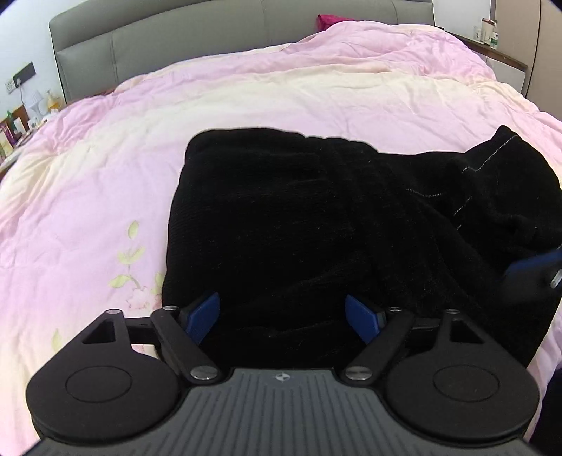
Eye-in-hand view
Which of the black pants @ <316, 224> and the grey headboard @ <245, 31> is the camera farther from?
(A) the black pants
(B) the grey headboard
(B) the grey headboard
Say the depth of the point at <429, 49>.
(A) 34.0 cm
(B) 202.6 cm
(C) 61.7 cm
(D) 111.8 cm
(C) 61.7 cm
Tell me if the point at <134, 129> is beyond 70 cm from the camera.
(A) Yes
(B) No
(B) No
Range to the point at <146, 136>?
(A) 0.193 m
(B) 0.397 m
(B) 0.397 m
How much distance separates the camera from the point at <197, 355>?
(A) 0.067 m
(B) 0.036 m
(A) 0.067 m
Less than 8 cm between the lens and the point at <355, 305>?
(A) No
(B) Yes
(A) No
